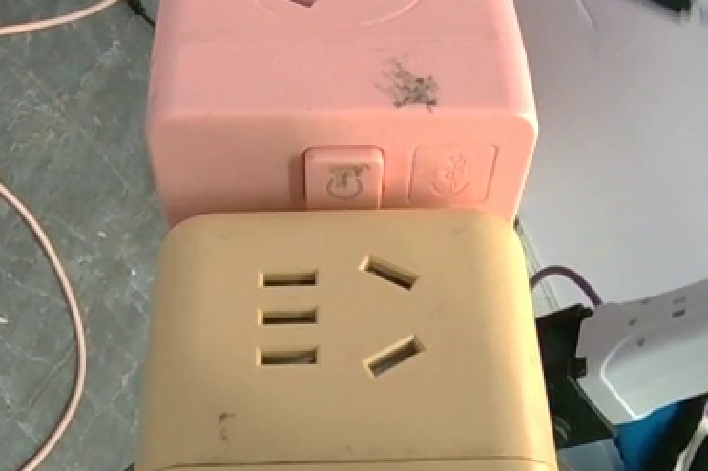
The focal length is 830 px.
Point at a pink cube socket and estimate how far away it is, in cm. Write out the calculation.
Pixel: (342, 60)
Opposite edges: (151, 61), (525, 61)
Size in the image = 525 - 151 = 374 px
Physical size: about 5.7 cm
Depth = focal length * physical size / size in the image = 830 * 5.7 / 374 = 12.6 cm
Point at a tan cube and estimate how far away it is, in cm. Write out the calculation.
Pixel: (348, 412)
Opposite edges: (140, 439), (548, 426)
Size in the image = sqrt((548 - 140)^2 + (439 - 426)^2) = 408 px
Physical size: about 5.3 cm
Depth = focal length * physical size / size in the image = 830 * 5.3 / 408 = 10.8 cm
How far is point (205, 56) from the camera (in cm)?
12.4
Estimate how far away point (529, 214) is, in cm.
83.8
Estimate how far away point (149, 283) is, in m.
0.418
